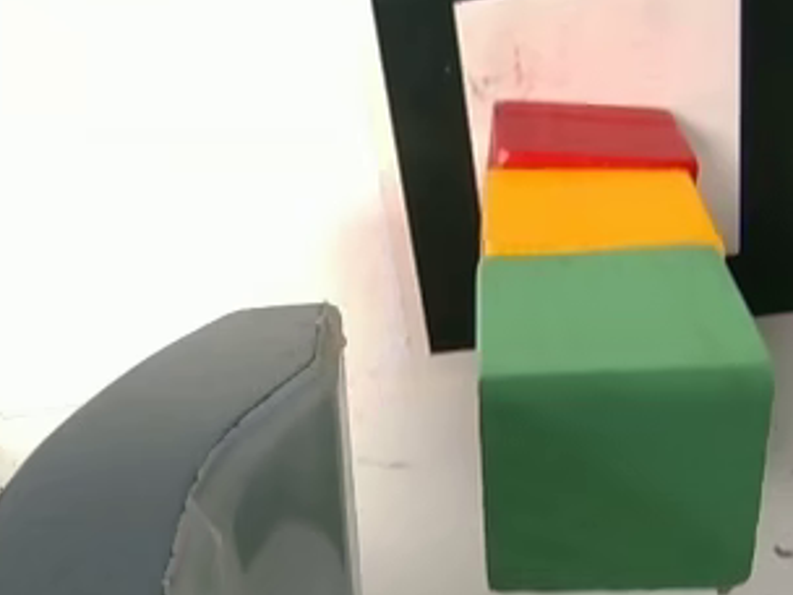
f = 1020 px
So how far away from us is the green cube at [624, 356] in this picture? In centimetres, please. 14.5 cm
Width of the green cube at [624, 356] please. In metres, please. 0.040 m
